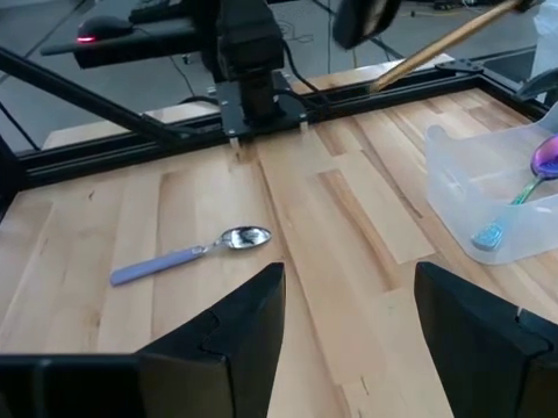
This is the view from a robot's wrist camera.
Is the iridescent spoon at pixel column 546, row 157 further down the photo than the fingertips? No
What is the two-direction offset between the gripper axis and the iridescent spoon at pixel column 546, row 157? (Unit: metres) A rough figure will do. Right 0.23 m / down 0.03 m
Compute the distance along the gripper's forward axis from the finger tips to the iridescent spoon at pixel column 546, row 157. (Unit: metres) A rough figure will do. Around 0.31 m
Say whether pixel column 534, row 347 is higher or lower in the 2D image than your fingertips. Lower
